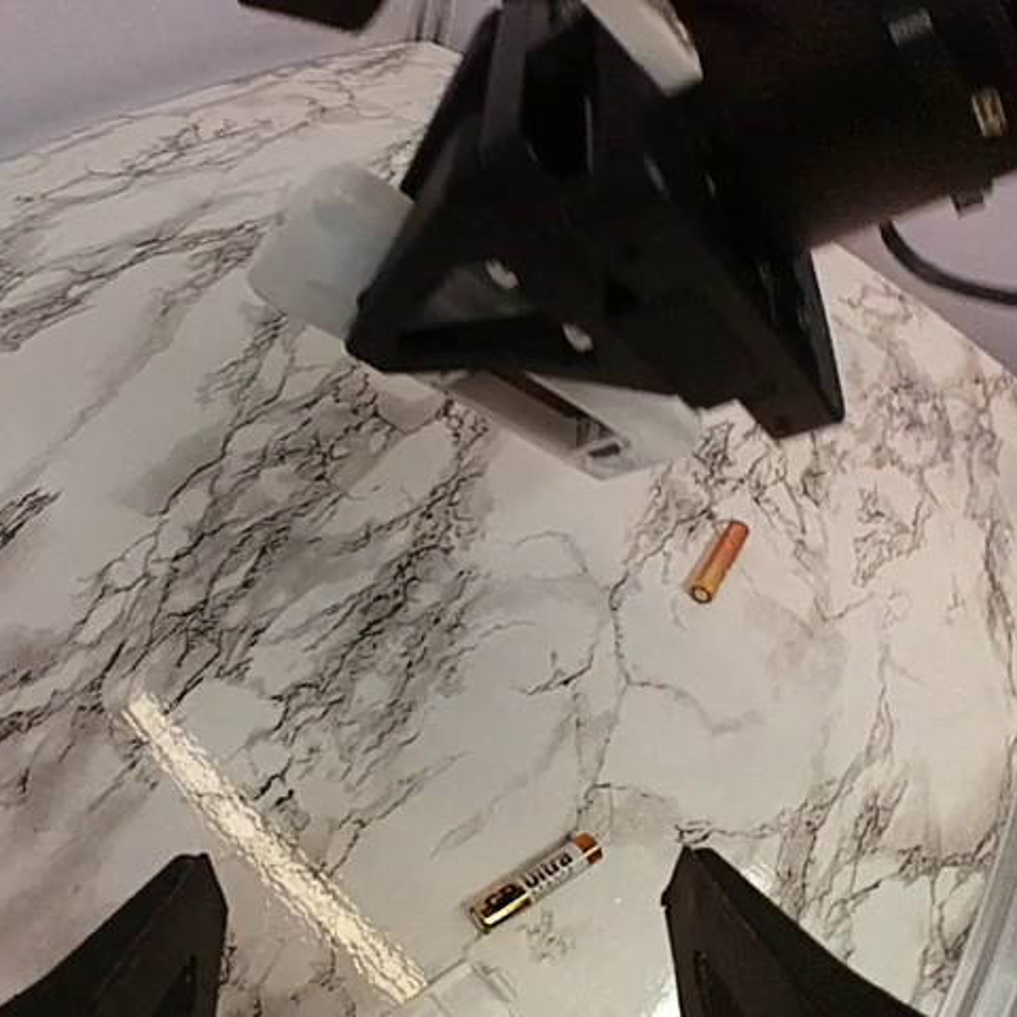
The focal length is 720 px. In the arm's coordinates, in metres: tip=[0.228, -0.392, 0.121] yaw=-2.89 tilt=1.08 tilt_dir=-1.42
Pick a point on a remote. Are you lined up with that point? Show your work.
Remote: at (323, 248)
Where the gripper would land, going straight down: (383, 944)
Gap right in the image ≈ -0.028 m
Gap up in the image ≈ 0.129 m
Image right, in the arm's axes = (cos(yaw), sin(yaw)) = (cos(-2.89), sin(-2.89)) = (-0.969, -0.249)
Image up, in the arm's axes = (-sin(yaw), cos(yaw)) = (0.249, -0.969)
Move = gap right × image right + gap up × image up = -0.028 × (-0.969, -0.249) + 0.129 × (0.249, -0.969) = (0.059, -0.118) m
Goal = tip + move = (0.228, -0.392) + (0.059, -0.118) = (0.287, -0.510) m
Length of the move = √(0.059² + (-0.118)²) = 0.132 m
Lined up (within 0.02 m)? 0.132 ≥ 0.02, so no
